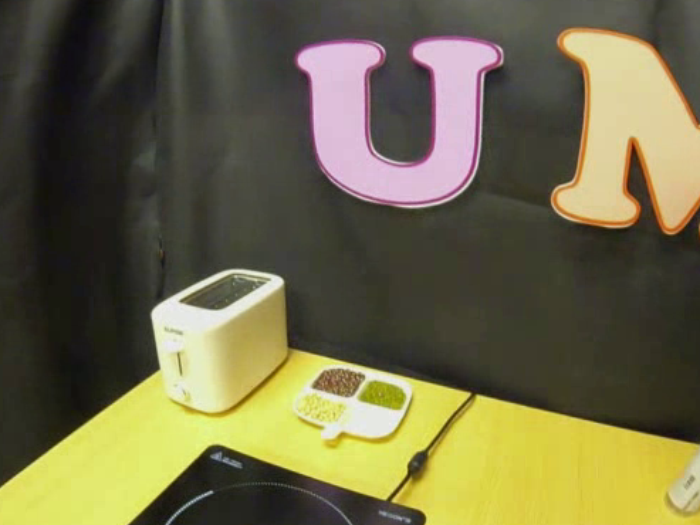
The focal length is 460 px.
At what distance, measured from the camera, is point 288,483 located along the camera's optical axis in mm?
408

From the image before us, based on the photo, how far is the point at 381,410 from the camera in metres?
0.59

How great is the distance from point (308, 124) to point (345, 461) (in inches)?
19.61

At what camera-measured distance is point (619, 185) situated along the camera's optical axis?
457mm

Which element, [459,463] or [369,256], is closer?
[459,463]

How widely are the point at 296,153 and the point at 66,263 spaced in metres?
0.39

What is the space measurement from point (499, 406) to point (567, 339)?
0.16 m

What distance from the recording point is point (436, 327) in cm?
60.8

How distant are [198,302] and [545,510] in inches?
21.08

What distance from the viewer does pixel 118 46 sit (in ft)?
1.97

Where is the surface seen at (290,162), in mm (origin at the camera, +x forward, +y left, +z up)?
(614, 79, 160)

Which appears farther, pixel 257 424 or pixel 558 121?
pixel 257 424

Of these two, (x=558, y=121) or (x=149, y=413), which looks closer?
(x=558, y=121)

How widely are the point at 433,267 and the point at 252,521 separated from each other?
0.41 m

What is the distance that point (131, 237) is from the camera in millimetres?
708

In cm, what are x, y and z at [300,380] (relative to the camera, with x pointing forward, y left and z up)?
(66.8, 7.6, -20.5)

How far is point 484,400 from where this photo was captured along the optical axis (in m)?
0.63

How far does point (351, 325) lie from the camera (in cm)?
65.7

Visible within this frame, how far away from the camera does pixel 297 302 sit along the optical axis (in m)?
0.68

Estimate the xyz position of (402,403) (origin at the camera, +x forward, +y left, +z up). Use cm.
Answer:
(60.1, -7.6, -22.1)

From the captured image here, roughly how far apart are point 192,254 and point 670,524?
2.751 feet
